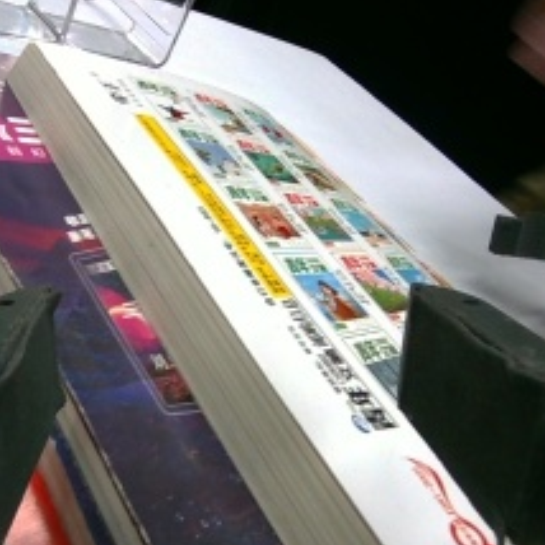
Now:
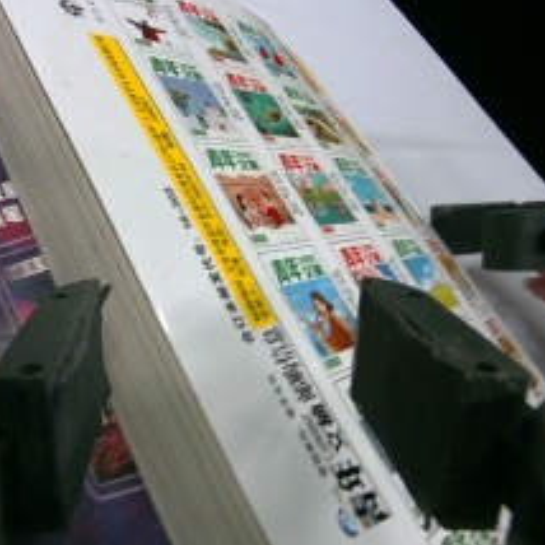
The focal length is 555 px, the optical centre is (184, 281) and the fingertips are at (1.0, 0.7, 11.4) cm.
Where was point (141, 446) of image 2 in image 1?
[197, 382]
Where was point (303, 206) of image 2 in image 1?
[307, 227]
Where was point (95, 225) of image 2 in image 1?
[151, 229]
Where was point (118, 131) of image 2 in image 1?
[161, 171]
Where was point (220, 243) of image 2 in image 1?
[243, 243]
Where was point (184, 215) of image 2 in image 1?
[214, 224]
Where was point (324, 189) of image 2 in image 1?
[324, 218]
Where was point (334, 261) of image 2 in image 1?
[336, 263]
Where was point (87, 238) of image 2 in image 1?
[145, 238]
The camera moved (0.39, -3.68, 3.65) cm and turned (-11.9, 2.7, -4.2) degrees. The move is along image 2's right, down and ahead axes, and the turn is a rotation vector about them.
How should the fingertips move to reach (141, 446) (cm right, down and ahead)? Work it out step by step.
Match in image 1: (197, 382)
Lens distortion: small
Corrected for the turn = (197, 382) rotated by (11.9, -2.7, 4.2) degrees = (168, 265)
Disparity in y = 265 - 446 = -181 px
Pixels from centre = 265 - 281 = -16 px
Depth = (focal length · move down - pixels from centre · move ahead) / disparity = (555 · (-3.68) - (-16) · 3.65) / (-181) = (-2042.4 - (-58.4)) / (-181) = -1984 / (-181) = 11.0 cm
Right of the camera = (x - centre x) · depth / focal length = (141 - 184) · 11.0 / 555 = -0.9 cm
Down from the camera = (y - centre y) · depth / focal length = (446 - 281) · 11.0 / 555 = 3.3 cm
Offset = (right, down, depth) - fingertips = (-0.9, 3.3, 11.0) - (1.0, 0.7, 11.4) = (-1.9, 2.6, -0.4) cm
Between the fingers? no
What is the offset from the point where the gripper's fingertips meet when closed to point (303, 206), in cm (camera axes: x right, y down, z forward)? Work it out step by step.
Match in image 1: (307, 227)
Lens distortion: small
Corrected for the turn = (307, 227) rotated by (11.9, -2.7, 4.2) degrees = (292, 116)
Disparity in y = 116 - 206 = -90 px
Pixels from centre = 116 - 281 = -165 px
Depth = (focal length · move down - pixels from centre · move ahead) / disparity = (555 · (-3.68) - (-165) · 3.65) / (-90) = (-2042.4 - (-602.25)) / (-90) = -1440.15 / (-90) = 16.0 cm
Right of the camera = (x - centre x) · depth / focal length = (303 - 184) · 16.0 / 555 = 3.4 cm
Down from the camera = (y - centre y) · depth / focal length = (206 - 281) · 16.0 / 555 = -2.2 cm
Offset = (right, down, depth) - fingertips = (3.4, -2.2, 16.0) - (1.0, 0.7, 11.4) = (2.4, -2.9, 4.6) cm
Between the fingers? no
